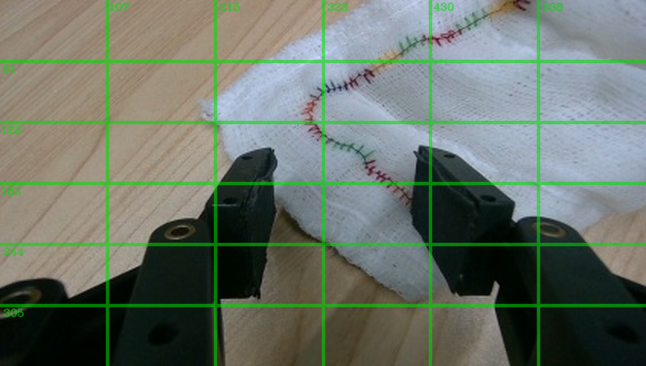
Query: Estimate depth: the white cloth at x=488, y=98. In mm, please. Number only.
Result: 120
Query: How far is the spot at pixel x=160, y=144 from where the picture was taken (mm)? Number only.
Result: 122
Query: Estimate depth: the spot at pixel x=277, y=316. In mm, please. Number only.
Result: 99
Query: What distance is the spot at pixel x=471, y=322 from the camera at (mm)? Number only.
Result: 96
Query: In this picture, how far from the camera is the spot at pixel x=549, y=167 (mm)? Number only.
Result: 103
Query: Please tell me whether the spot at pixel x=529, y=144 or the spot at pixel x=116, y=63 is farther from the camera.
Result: spot at pixel x=116, y=63
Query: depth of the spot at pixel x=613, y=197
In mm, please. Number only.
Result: 104
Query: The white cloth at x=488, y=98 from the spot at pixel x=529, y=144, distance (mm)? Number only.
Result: 22
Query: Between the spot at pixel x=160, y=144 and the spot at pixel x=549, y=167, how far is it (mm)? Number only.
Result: 133
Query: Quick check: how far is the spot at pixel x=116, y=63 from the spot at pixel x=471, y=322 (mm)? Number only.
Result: 164
